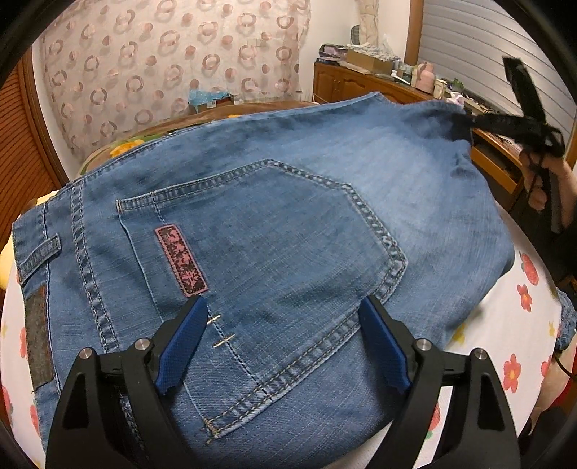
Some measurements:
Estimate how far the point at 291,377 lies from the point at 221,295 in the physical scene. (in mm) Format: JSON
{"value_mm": 53}

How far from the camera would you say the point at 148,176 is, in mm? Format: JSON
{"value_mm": 135}

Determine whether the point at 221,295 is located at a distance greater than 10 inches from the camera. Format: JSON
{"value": false}

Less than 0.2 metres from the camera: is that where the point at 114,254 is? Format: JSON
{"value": true}

